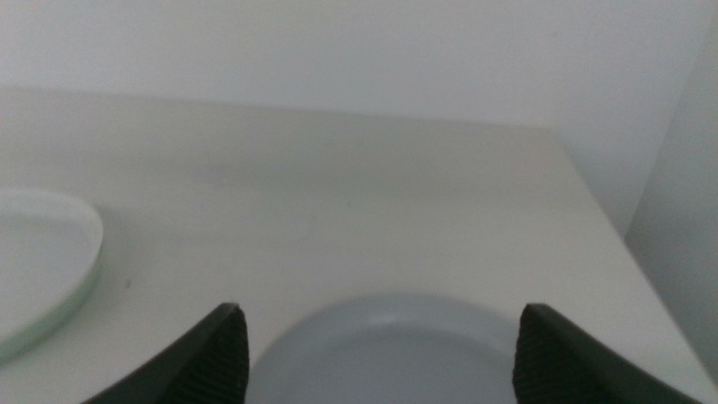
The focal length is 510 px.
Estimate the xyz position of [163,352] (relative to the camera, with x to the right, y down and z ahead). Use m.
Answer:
(-0.033, 0.026, 0.090)

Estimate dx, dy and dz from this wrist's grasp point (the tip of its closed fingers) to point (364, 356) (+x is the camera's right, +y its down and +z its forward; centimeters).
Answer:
(0.0, 5.7, 17.8)

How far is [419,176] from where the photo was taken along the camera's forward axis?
1.668ft

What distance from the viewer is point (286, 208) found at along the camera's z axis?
1.463ft

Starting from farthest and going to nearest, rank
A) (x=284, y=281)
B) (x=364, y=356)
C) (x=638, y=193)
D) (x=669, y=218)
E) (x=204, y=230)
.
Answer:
(x=638, y=193)
(x=669, y=218)
(x=204, y=230)
(x=284, y=281)
(x=364, y=356)

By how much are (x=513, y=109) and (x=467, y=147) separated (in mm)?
102

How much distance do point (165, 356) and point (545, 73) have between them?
23.77 inches

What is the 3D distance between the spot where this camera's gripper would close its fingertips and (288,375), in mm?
176

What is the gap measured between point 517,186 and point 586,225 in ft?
0.252

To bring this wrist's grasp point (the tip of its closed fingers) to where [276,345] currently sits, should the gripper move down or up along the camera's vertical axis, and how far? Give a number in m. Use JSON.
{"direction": "down", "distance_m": 0.045}

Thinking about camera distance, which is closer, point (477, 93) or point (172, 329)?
point (172, 329)

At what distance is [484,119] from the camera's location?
636 mm

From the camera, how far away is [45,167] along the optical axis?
1.590 feet

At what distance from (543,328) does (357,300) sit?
0.719ft

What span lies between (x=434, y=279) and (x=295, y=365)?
13.0 centimetres

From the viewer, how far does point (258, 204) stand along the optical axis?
1.468 ft

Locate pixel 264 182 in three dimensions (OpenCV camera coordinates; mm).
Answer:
(-83, -21, 484)

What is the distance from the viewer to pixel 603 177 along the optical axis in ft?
2.184

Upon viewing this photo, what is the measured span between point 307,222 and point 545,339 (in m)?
0.335

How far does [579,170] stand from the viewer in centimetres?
66.3

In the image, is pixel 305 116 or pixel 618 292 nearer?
pixel 618 292

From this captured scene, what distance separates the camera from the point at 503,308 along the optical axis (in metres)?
0.346

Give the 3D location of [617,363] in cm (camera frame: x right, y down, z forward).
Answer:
(4.6, 2.8, 8.9)

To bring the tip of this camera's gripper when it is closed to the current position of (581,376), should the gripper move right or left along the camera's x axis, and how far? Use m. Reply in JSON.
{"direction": "right", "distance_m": 0.033}

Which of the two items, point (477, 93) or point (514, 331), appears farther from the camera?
point (477, 93)

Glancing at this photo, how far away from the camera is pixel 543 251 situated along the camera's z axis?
406 mm

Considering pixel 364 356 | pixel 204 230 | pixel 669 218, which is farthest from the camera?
pixel 669 218
